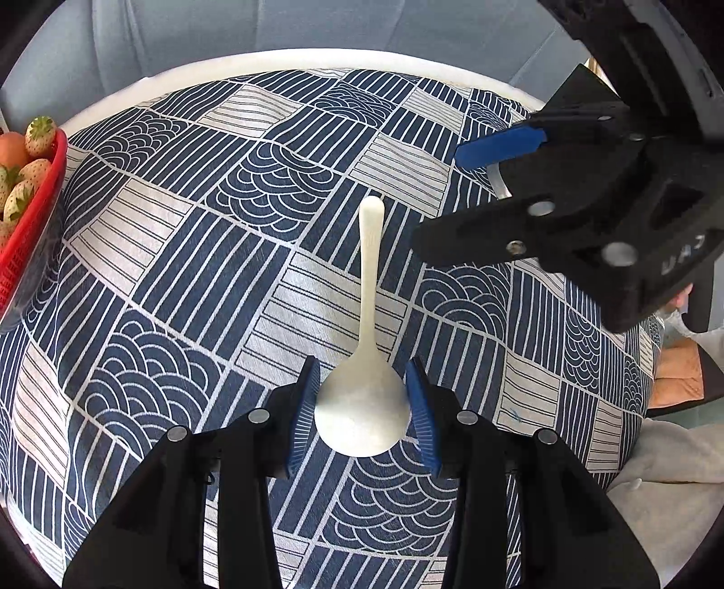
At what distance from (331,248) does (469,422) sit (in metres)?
0.122

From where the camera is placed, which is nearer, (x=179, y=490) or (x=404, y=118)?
(x=179, y=490)

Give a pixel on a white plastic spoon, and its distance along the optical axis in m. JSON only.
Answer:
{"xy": [369, 317], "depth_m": 0.141}

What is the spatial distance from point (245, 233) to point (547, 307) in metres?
0.237

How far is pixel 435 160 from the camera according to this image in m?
0.225

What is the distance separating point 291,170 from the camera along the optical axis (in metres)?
0.177

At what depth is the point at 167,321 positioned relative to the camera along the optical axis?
123 mm

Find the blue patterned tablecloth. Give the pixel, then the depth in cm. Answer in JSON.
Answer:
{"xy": [181, 253], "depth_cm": 13.8}

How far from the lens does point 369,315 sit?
5.59 inches

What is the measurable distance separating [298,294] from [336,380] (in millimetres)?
54

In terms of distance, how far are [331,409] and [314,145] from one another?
18.8 cm

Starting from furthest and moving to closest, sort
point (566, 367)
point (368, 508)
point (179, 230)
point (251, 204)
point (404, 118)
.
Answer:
point (404, 118)
point (566, 367)
point (251, 204)
point (179, 230)
point (368, 508)

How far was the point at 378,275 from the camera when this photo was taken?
0.545 ft

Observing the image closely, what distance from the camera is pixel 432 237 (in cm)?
9.0

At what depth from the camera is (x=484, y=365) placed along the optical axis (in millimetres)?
162

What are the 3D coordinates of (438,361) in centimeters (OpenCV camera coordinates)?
(4.6, 3.9, 15.5)

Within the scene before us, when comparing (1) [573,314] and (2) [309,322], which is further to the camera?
(1) [573,314]

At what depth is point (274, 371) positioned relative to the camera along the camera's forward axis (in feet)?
0.428

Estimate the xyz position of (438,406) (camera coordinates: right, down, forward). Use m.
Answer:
(0.026, 0.037, 0.086)
